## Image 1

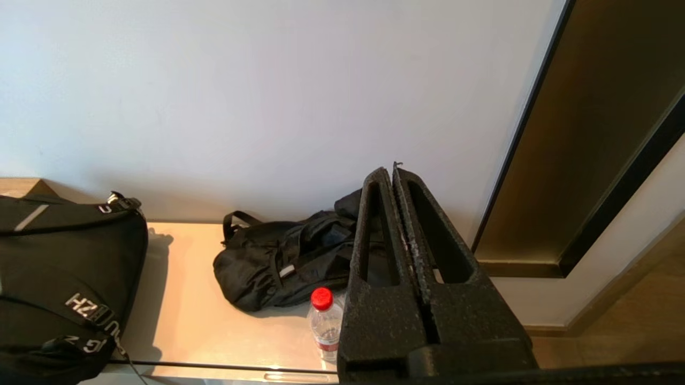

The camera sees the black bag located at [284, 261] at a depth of 0.728 m.
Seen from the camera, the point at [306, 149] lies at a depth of 0.727 m.
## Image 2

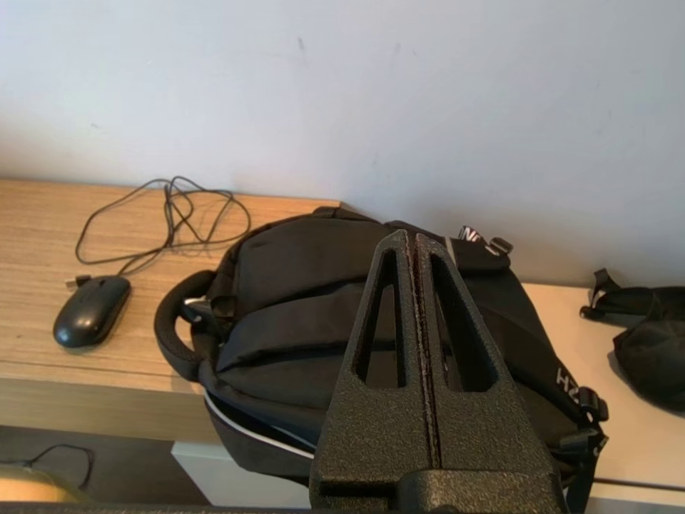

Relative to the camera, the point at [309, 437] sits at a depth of 0.415 m.
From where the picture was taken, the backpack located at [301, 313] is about 0.470 m away.
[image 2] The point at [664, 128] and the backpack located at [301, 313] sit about 0.561 m from each other.
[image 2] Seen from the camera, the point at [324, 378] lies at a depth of 0.432 m.
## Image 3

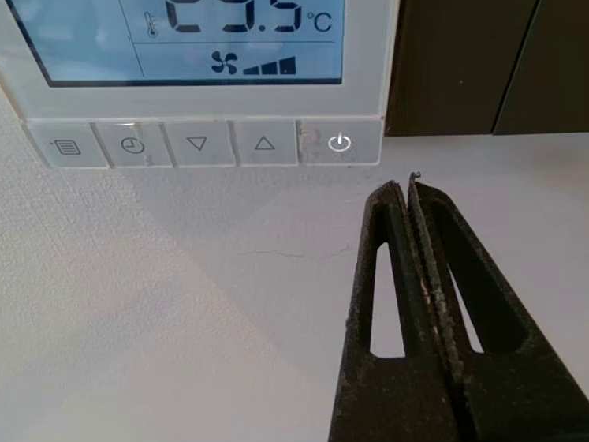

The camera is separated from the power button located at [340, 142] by 0.124 m.
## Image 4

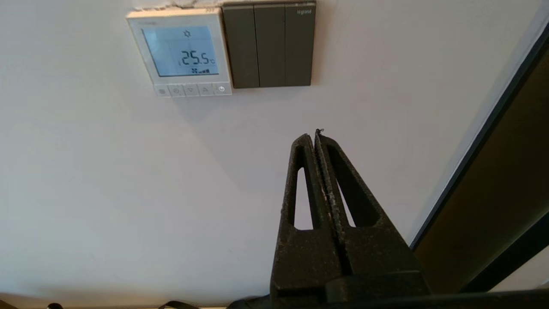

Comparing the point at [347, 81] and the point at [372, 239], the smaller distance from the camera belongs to the point at [372, 239].
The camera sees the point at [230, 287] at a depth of 0.719 m.
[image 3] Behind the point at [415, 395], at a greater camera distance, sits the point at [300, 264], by 0.127 m.
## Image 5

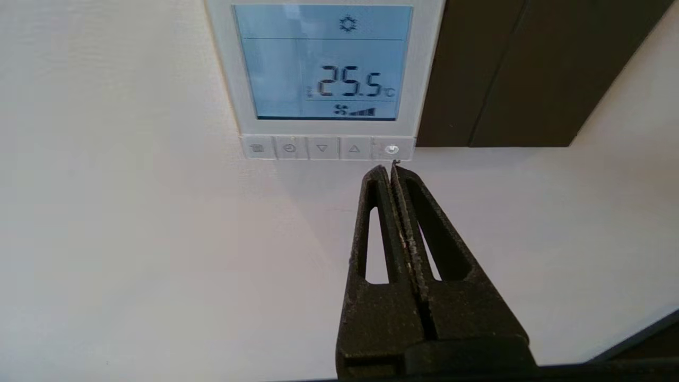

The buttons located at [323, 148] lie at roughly 0.171 m from the camera.
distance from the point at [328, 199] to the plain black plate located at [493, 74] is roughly 0.132 m
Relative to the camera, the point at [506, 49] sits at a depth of 0.138 m.
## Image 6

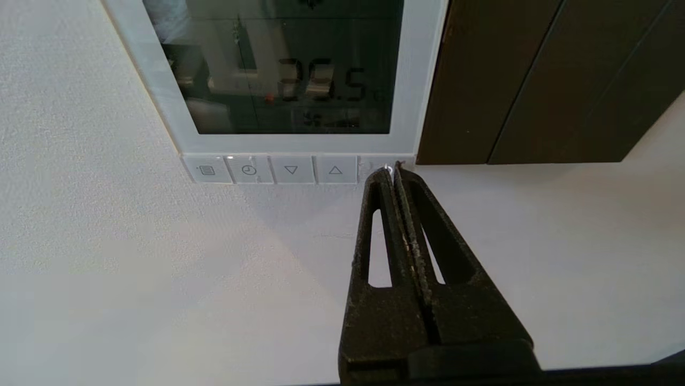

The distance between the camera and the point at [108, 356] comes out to 0.368 m.
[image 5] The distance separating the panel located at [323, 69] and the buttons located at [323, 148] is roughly 0.042 m.
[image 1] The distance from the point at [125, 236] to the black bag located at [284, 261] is 0.341 m.
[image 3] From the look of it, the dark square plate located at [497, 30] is 0.108 m from the camera.
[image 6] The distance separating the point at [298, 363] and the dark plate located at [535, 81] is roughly 0.381 m.
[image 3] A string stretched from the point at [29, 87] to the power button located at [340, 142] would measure 0.070 m.
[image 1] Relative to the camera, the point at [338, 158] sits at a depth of 0.742 m.
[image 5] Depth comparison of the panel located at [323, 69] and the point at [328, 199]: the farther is the point at [328, 199].
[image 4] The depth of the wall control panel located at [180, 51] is 0.295 m.
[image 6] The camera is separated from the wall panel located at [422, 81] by 0.096 m.
